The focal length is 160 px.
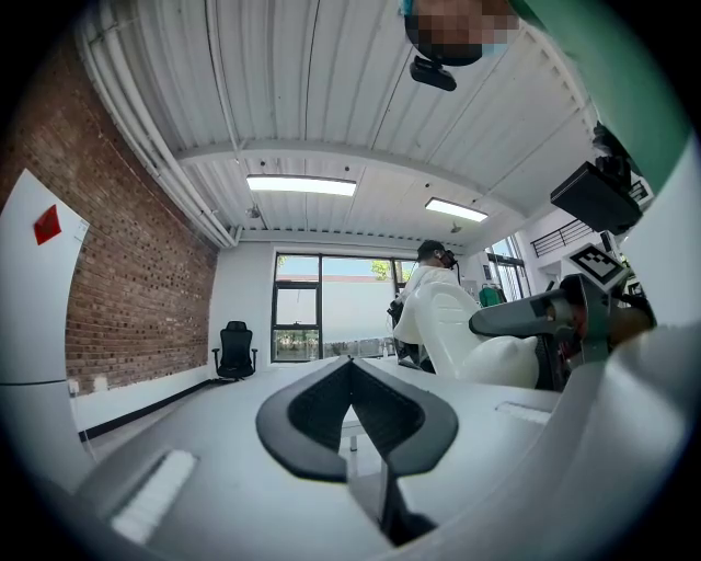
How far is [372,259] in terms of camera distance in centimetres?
358.5

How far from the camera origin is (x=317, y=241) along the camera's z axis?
3.089 m

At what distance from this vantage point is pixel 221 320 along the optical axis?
2.446 m

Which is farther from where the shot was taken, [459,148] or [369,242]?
[369,242]

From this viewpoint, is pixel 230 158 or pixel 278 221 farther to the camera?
pixel 278 221

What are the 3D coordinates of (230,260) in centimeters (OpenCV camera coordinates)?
(-230.1, -31.4, 276.3)

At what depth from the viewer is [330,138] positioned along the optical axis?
140.0cm

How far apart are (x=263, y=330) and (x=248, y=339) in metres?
0.364

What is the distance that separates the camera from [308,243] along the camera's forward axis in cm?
315.3

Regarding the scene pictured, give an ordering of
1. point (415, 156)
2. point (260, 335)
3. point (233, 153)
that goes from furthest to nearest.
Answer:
point (260, 335) > point (415, 156) > point (233, 153)

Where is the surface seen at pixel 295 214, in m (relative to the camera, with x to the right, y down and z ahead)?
(-0.917, -1.055, 2.600)

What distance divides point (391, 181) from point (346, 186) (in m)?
0.744

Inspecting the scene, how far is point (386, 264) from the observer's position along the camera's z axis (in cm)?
359.0

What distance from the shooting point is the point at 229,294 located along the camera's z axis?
2604mm

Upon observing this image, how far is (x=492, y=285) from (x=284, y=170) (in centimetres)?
476.3

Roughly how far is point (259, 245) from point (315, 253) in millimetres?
1163

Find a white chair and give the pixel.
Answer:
(461, 328)

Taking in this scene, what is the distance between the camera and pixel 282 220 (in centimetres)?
275.7
